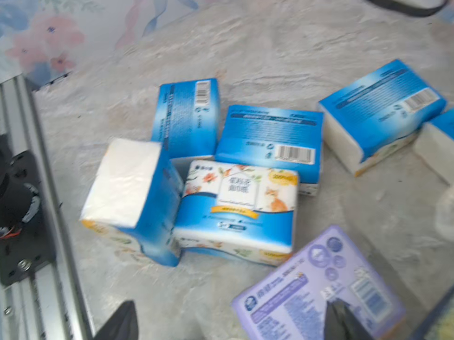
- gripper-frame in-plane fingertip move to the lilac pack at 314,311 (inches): right: 3 and down: 7
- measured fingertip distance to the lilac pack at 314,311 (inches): 9
